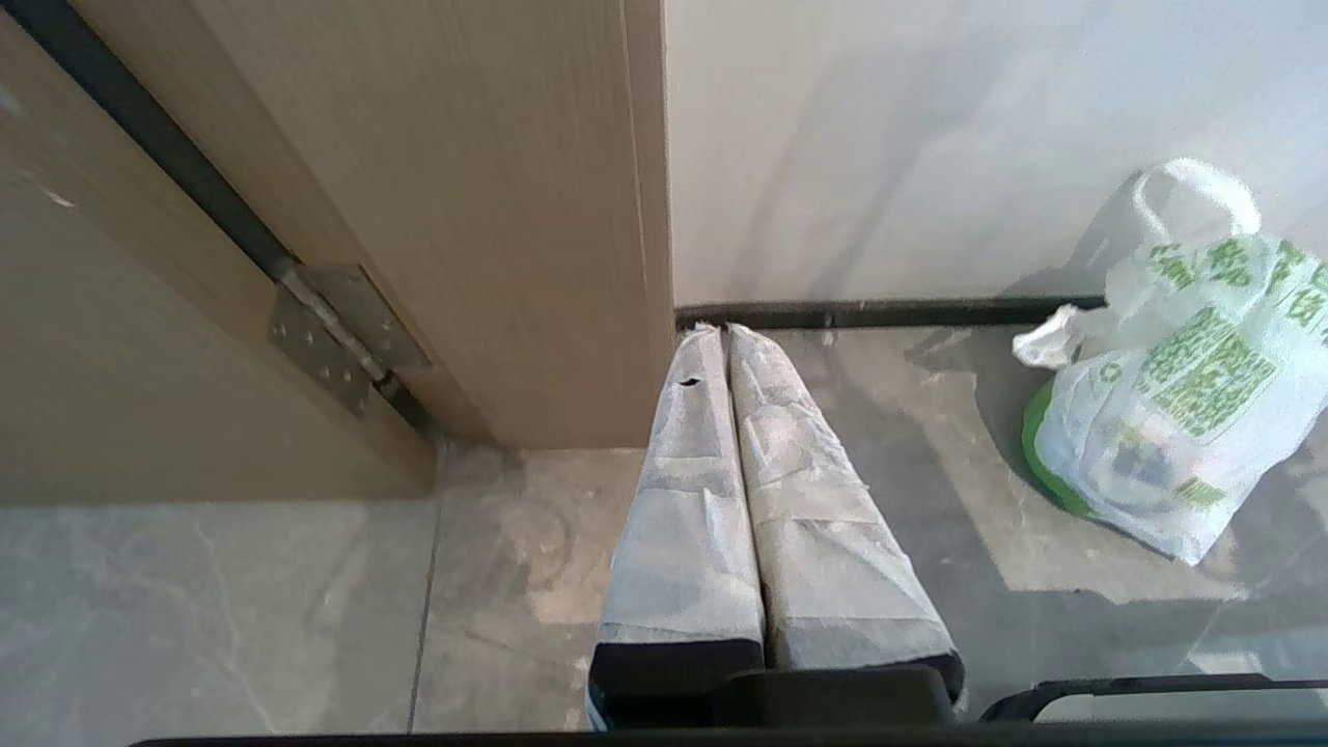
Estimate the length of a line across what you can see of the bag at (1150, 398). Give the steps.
Real span ≈ 30.1 cm
Endpoints: (1067, 508), (1276, 236)
Span in pixels = √((1276 − 1067)² + (508 − 236)²) = 343 px
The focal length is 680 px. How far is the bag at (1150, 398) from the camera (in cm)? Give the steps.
Depth = focal length × real span / span in pixels = 680 × 30.1 / 343 = 59.7 cm
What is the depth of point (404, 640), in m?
0.661
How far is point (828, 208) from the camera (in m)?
0.634
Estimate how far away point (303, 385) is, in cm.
48.1
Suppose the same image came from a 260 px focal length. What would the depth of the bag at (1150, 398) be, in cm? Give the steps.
Depth = focal length × real span / span in pixels = 260 × 30.1 / 343 = 22.8 cm
